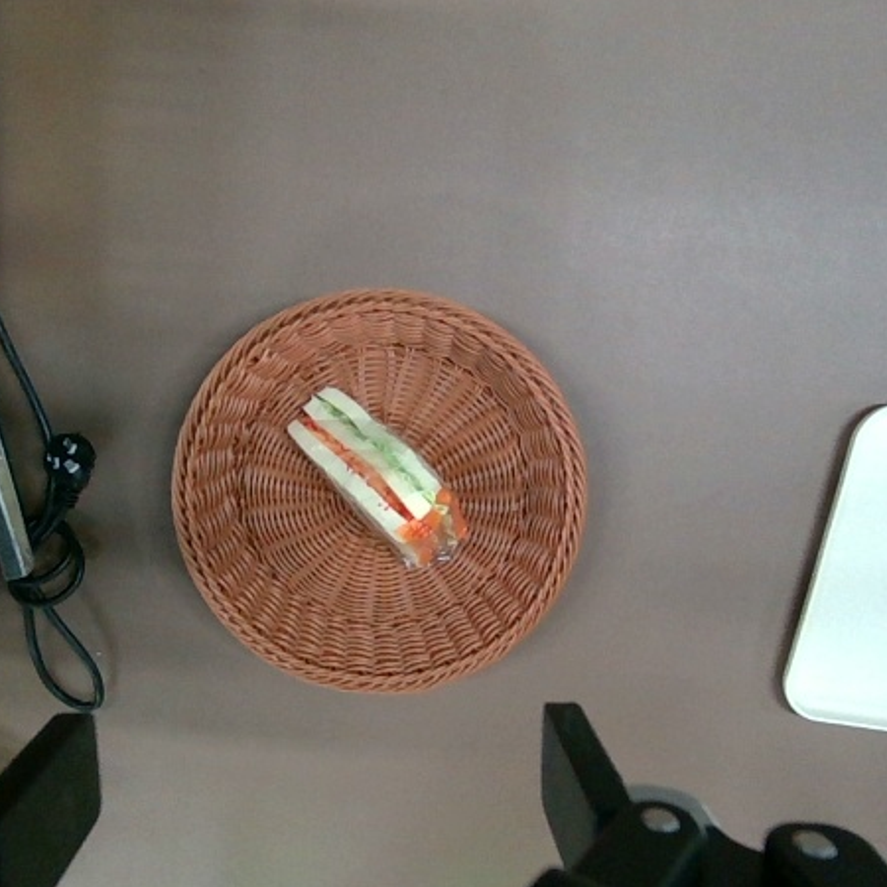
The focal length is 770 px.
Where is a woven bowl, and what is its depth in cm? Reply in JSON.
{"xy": [288, 568], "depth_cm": 59.1}
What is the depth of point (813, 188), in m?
0.55
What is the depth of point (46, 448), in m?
0.57
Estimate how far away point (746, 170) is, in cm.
54.6
